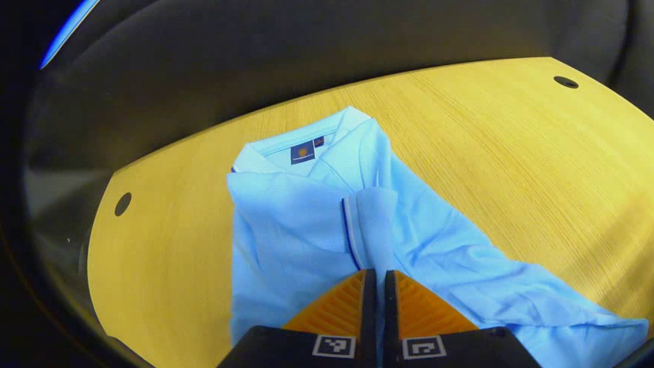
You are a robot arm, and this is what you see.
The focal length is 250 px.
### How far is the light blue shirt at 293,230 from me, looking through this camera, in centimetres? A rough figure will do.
Approximately 20cm.

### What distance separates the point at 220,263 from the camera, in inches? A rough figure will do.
Approximately 8in.

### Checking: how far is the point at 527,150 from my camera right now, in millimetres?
Approximately 184mm.

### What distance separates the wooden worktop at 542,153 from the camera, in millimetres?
Approximately 175mm.

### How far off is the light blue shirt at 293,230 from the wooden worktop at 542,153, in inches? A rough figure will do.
Approximately 10in.

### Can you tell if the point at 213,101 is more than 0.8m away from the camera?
No.

